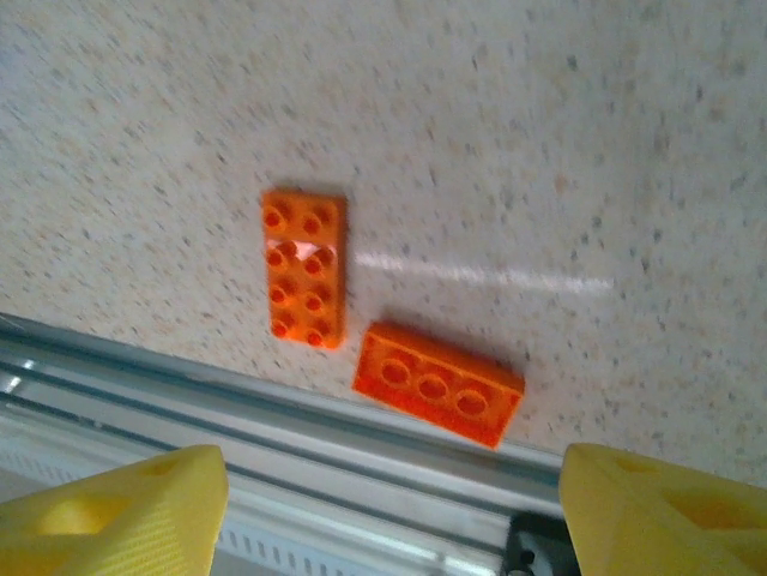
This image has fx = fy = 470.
**Determine how far the end effector tips are from the bright orange studded plastic brick at x=427, y=378.**
~9.1 centimeters.

